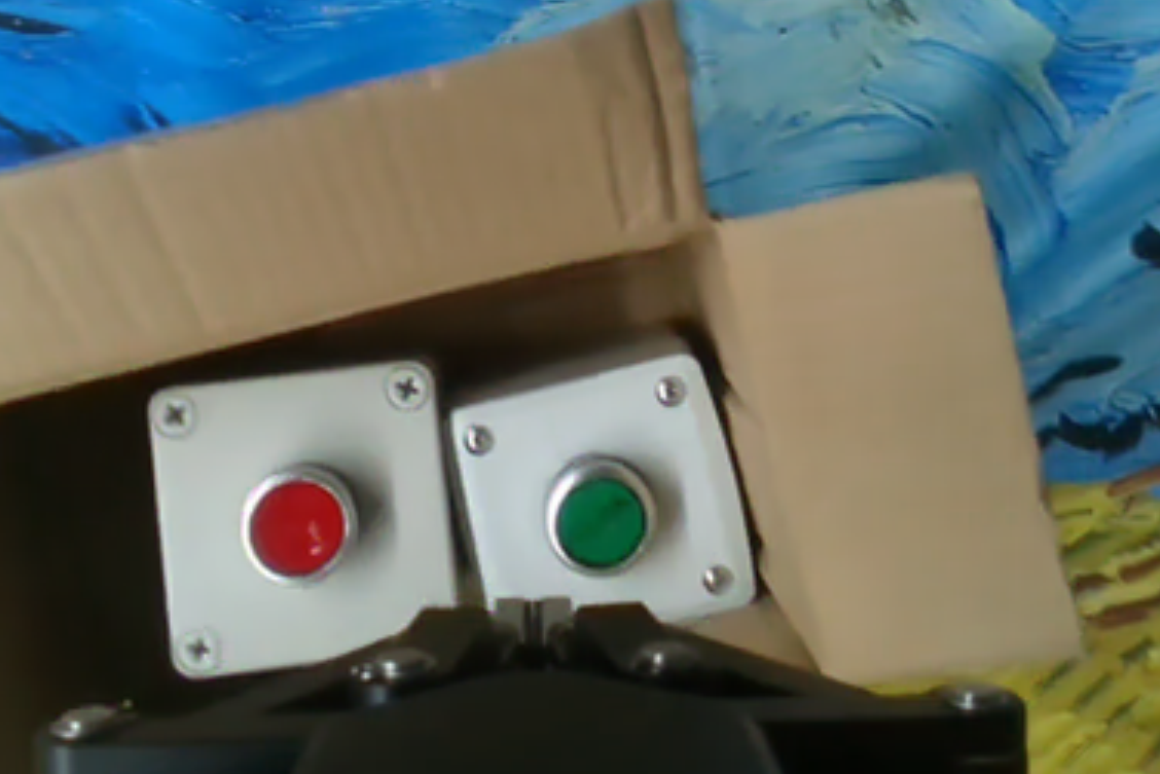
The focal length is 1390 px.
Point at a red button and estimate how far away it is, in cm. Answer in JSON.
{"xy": [297, 528], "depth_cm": 34.9}
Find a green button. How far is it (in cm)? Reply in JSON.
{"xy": [600, 516], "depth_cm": 35.9}
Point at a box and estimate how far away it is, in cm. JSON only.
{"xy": [245, 226], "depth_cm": 29.1}
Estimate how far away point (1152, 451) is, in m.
0.447
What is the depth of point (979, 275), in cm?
29.5
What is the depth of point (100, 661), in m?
0.436
